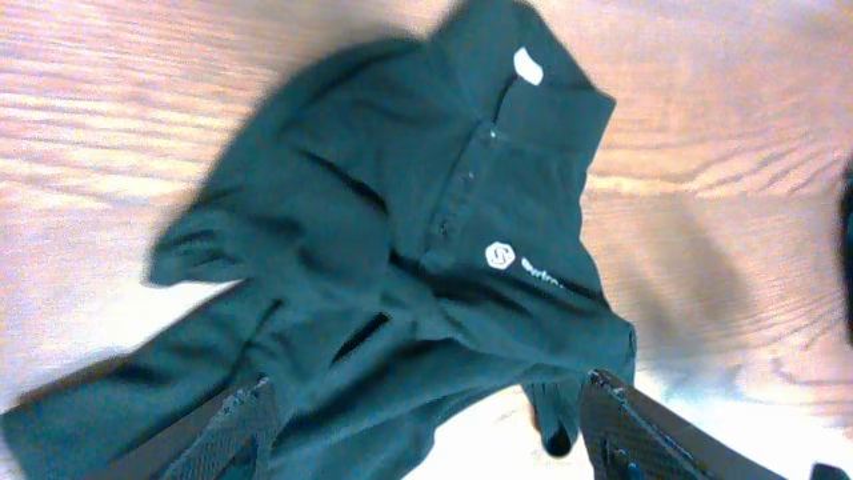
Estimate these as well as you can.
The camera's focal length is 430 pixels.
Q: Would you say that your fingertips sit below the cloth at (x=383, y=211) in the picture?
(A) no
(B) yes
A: B
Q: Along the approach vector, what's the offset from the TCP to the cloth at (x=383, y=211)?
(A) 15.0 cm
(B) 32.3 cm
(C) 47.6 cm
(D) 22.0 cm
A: D
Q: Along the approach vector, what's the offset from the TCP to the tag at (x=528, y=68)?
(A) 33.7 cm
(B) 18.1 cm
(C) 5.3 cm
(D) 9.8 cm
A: A
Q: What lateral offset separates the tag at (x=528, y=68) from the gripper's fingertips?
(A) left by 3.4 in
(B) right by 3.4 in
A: B
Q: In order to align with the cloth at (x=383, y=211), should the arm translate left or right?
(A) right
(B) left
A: B
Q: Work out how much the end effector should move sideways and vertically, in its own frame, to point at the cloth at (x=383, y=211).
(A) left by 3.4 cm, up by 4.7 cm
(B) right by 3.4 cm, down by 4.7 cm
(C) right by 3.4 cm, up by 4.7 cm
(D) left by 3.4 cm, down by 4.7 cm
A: D
